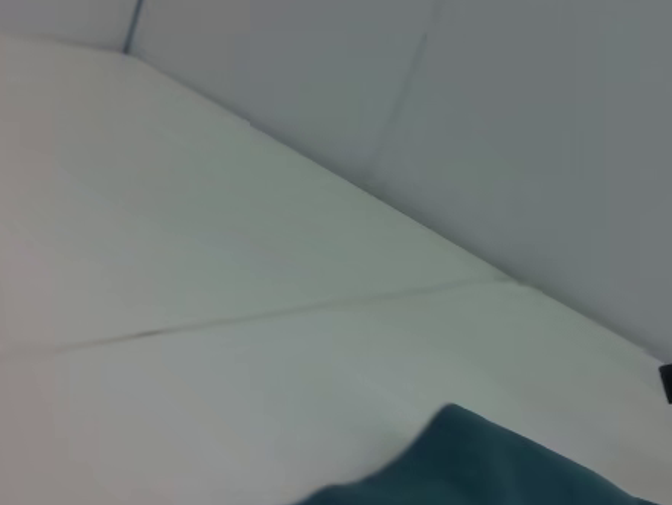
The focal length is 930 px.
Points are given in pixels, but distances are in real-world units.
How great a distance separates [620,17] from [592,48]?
0.112 feet

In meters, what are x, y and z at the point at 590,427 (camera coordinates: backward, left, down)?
(-0.606, -0.165, 0.114)

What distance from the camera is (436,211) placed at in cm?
92.3

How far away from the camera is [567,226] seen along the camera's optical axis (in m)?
0.84

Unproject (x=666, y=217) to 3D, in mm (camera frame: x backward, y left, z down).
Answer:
(-794, -281, -30)

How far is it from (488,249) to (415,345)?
29.0cm

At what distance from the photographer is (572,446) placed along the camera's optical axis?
568 mm

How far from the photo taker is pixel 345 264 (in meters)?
0.73

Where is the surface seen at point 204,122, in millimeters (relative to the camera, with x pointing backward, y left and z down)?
(-978, 138, -136)

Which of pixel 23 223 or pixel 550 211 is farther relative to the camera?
pixel 550 211

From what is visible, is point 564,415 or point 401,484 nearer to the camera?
point 401,484

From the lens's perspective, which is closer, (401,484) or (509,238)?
(401,484)

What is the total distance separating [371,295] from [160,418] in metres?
0.28

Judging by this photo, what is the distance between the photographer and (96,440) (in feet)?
1.30

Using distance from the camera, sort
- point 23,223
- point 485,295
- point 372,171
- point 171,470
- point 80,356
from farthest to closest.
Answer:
point 372,171
point 485,295
point 23,223
point 80,356
point 171,470

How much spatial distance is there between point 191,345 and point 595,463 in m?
0.25

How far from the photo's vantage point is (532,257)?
86.8cm

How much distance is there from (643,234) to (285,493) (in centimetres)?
50.6

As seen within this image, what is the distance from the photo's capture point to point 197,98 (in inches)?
42.09

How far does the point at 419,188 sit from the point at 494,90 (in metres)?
0.12

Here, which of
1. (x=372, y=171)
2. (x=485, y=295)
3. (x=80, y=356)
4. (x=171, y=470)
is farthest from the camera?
(x=372, y=171)

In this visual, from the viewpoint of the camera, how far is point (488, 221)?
35.10 inches

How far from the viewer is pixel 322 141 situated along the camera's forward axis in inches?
39.31
